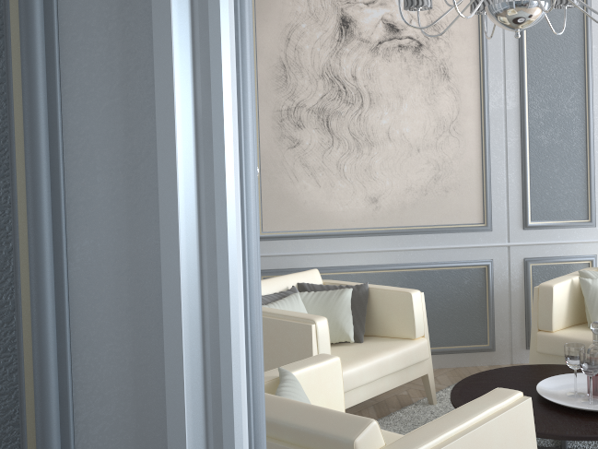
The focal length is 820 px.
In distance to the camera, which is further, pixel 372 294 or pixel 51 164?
pixel 372 294

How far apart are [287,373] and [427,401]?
1.62 meters

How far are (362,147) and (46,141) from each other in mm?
3718

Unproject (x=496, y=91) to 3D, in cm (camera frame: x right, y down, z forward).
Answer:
(107, -72, 436)

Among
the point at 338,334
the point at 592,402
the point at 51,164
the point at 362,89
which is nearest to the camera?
the point at 51,164

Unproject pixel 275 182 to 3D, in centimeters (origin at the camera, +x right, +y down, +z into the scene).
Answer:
(-13, -23, 436)

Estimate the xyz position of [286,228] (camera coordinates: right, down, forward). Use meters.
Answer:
(-0.07, 0.02, 4.39)

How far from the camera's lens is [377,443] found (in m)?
1.92

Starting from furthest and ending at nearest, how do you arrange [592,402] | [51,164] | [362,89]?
[362,89]
[592,402]
[51,164]

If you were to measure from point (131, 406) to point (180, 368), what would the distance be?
2.2 inches

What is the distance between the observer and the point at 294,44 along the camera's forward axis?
4286mm

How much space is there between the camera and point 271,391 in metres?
2.50

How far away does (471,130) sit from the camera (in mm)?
4372

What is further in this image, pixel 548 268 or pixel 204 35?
pixel 548 268

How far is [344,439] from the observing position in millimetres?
1883

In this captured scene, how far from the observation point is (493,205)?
442 centimetres

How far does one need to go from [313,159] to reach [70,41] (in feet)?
12.0

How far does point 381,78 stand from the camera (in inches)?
170

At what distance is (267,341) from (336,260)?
3.52 ft

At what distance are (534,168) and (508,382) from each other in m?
1.45

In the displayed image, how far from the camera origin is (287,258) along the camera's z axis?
4.40 meters

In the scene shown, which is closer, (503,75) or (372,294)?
(372,294)

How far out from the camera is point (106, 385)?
731mm
